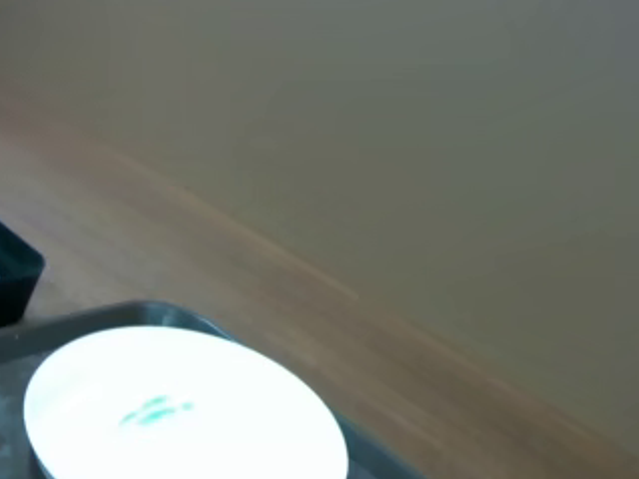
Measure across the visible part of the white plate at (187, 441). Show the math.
Physical size ≈ 17.9 cm
Edge pixels: (30, 443), (340, 428)
Apparent size = √((340 - 30)² + (443 - 428)²) = 310 px
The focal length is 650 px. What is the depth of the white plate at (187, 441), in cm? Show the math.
Depth = focal length × physical size / apparent size = 650 × 17.9 / 310 = 37.5 cm
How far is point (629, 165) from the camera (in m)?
0.546
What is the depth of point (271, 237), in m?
0.725
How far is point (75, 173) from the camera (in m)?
0.684
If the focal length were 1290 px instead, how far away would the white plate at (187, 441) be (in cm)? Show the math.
Depth = focal length × physical size / apparent size = 1290 × 17.9 / 310 = 74.5 cm
